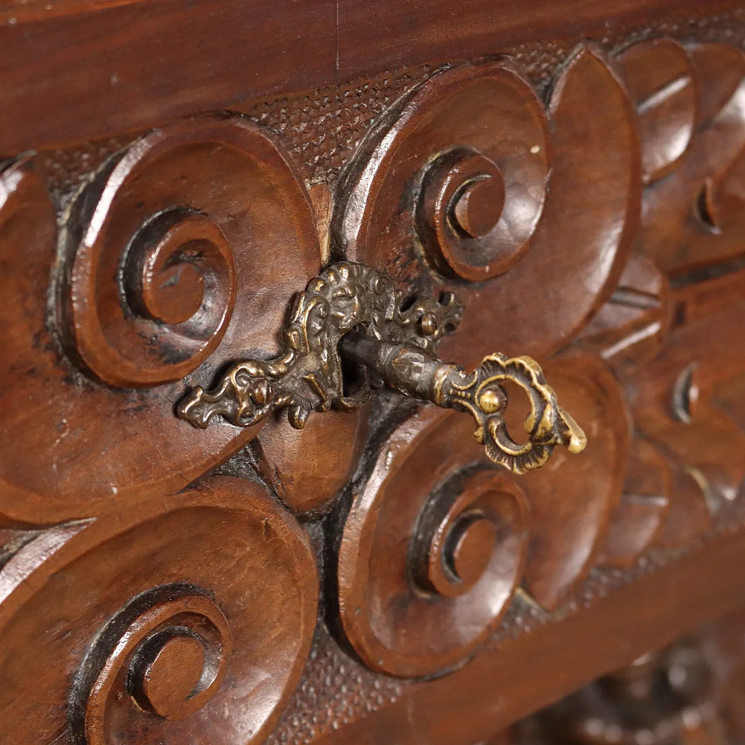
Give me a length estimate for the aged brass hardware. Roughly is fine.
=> 95 mm
